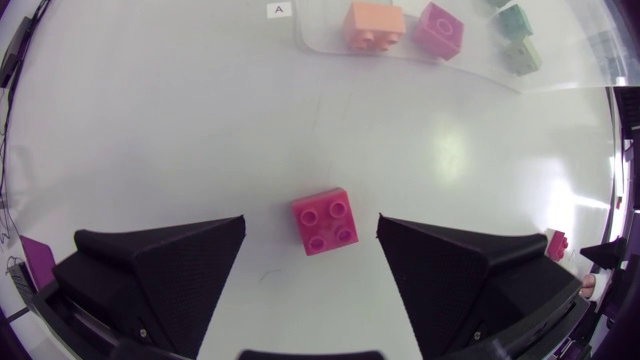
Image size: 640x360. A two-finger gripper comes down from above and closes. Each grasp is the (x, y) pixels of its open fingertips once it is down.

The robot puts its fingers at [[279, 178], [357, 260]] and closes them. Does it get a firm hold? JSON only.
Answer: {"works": true}

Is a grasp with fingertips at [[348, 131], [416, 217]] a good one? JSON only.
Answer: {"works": false, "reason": "misses"}

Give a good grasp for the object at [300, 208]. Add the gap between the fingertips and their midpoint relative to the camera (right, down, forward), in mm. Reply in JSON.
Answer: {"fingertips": [[282, 231], [366, 205]], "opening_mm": 55, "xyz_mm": [9, 35, 137]}

